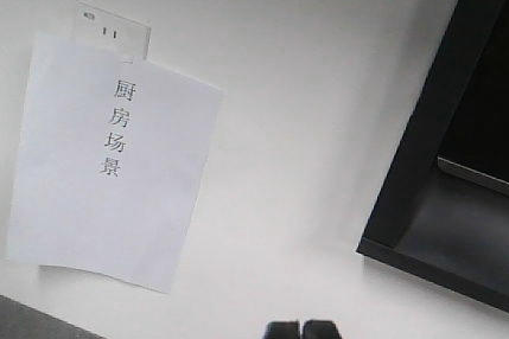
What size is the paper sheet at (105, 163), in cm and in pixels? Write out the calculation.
Physical size ≈ 20.4 cm
Opposite edges: (20, 145), (199, 184)
Size in the image = √((199 - 20)² + (184 - 145)²) = 183 px
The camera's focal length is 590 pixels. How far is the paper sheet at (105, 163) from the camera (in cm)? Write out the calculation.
Depth = focal length × physical size / size in the image = 590 × 20.4 / 183 = 65.8 cm
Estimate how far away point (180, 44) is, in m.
0.647
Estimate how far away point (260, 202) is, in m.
0.699
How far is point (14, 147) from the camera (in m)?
0.746
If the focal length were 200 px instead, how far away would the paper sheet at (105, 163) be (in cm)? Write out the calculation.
Depth = focal length × physical size / size in the image = 200 × 20.4 / 183 = 22.3 cm
